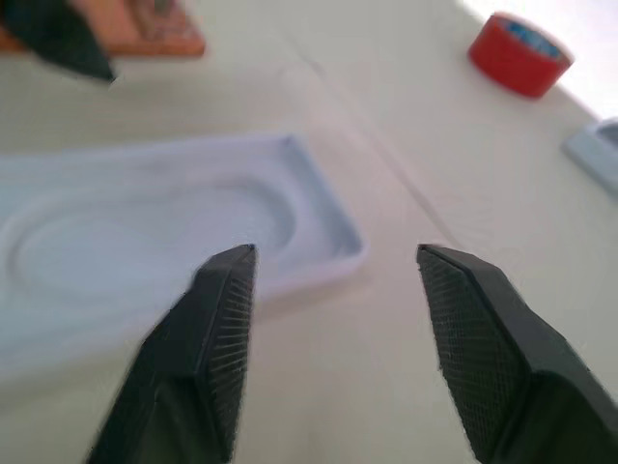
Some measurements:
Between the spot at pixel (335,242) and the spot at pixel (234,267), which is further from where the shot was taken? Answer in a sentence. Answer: That would be the spot at pixel (335,242).
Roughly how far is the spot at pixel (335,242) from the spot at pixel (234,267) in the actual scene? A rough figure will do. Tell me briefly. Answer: About 15 cm apart.
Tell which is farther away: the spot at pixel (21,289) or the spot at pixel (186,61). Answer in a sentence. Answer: The spot at pixel (186,61) lies farther out.
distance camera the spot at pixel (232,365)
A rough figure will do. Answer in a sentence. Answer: The spot at pixel (232,365) sits about 7 cm away.
